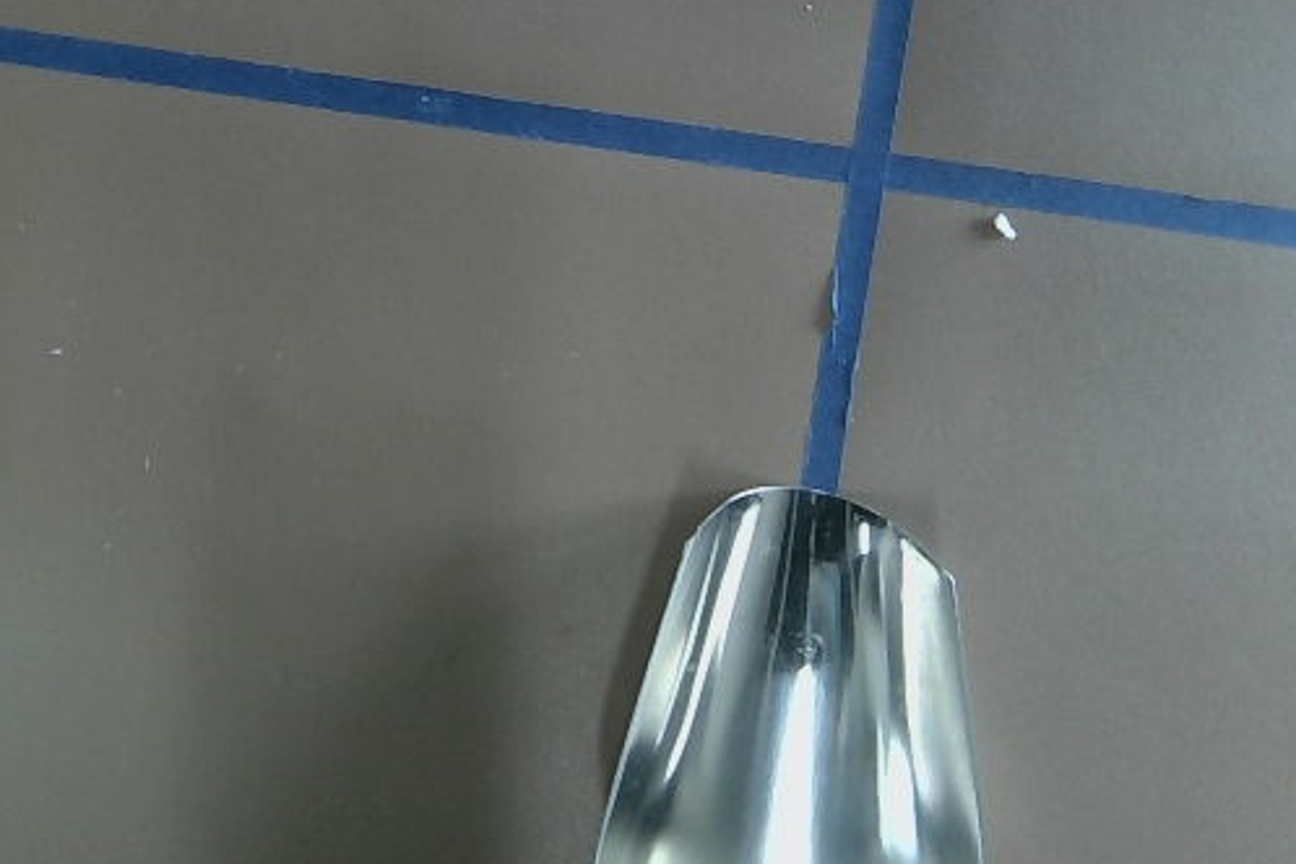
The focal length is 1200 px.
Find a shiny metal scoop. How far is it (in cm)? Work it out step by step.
Pixel: (795, 769)
Opposite edges: (641, 693), (964, 693)
Apparent size = 964 − 641 = 323 px
Real size ≈ 8.5 cm
Depth = focal length × real size ÷ apparent size = 1200 × 8.5 ÷ 323 = 31.6 cm
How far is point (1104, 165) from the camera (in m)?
0.33
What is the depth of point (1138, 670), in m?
0.33
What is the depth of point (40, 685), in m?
0.34
